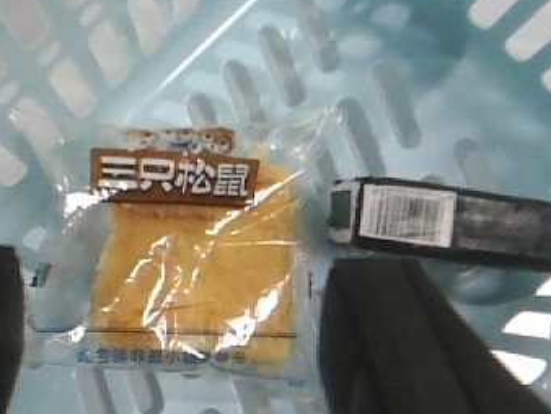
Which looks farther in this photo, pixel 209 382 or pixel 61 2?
pixel 209 382

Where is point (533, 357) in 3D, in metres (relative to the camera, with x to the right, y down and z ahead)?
(0.084, 0.049, 0.285)

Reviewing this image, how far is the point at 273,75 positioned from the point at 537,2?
108mm

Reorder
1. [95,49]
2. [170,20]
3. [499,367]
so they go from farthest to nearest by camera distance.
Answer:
[170,20]
[95,49]
[499,367]

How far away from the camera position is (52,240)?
0.947 ft

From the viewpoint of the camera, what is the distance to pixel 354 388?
0.100 m

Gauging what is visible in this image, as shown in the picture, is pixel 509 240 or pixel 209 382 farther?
pixel 209 382

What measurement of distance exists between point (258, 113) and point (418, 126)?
68 mm

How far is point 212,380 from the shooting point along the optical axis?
32.9 cm

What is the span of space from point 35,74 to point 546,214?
0.597 ft

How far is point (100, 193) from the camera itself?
0.266 meters

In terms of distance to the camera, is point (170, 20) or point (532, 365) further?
point (170, 20)

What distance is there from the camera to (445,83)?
0.352m

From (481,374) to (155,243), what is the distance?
204 millimetres

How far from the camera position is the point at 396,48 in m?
0.353

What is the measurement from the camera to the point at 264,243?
297mm

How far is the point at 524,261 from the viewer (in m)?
0.292

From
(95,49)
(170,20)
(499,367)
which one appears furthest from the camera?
(170,20)

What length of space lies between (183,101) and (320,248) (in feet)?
0.280

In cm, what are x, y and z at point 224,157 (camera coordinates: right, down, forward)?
(-1.8, -1.8, 28.5)

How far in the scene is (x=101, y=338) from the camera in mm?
281

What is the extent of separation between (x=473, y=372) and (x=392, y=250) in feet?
0.641

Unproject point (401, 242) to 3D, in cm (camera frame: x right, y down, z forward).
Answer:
(4.3, 1.2, 28.6)
